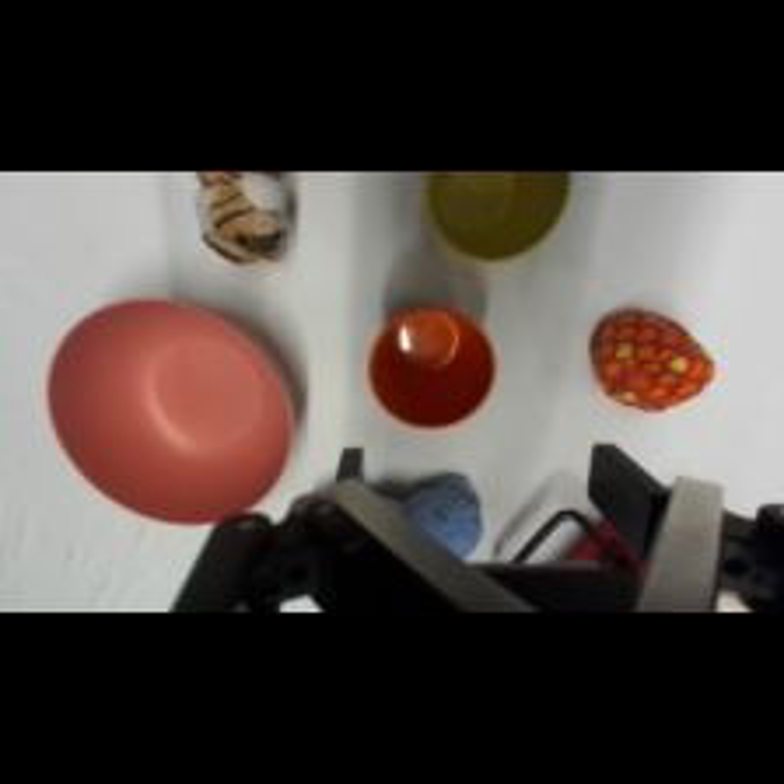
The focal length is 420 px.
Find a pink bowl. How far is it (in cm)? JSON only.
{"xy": [166, 411], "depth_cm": 35.3}
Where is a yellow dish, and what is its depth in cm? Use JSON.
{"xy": [484, 215], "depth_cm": 29.6}
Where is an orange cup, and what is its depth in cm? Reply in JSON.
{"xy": [435, 369], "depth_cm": 33.2}
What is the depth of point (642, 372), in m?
0.289
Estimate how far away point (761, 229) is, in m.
0.294
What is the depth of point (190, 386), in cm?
34.7
